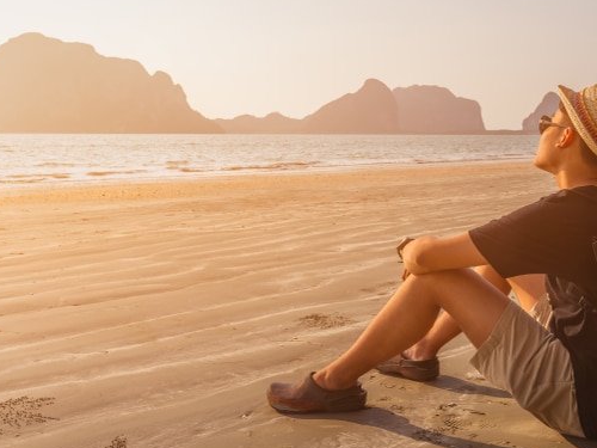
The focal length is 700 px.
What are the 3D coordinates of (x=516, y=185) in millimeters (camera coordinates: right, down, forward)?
(4291, -746, 13257)

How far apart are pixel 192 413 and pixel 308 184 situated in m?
12.4

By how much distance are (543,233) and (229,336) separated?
2012 mm

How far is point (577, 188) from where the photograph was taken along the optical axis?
6.90 ft

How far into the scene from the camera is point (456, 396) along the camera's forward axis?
2855 millimetres

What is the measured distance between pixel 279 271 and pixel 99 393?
2381 millimetres

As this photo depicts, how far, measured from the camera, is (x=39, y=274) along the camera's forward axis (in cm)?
541

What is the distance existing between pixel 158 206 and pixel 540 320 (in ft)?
28.2

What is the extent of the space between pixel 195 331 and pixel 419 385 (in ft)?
4.35

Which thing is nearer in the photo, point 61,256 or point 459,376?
point 459,376

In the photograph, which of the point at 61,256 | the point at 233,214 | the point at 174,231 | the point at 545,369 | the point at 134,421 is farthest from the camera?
the point at 233,214

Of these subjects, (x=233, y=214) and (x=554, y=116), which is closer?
(x=554, y=116)

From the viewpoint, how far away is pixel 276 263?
5563 millimetres

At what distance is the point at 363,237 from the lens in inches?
269

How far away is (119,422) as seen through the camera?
2683mm

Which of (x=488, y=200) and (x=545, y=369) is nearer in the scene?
(x=545, y=369)

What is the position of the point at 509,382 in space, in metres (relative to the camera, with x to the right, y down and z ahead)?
(0.70, 0.53, 2.26)

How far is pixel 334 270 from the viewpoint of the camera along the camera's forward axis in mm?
5260

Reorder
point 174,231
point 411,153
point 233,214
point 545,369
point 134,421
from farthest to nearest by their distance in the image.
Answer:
1. point 411,153
2. point 233,214
3. point 174,231
4. point 134,421
5. point 545,369

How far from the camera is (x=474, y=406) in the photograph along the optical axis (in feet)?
8.96

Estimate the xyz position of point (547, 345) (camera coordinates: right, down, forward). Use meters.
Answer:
(0.81, 0.40, 2.19)

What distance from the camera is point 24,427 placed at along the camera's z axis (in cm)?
268

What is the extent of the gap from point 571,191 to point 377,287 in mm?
2654
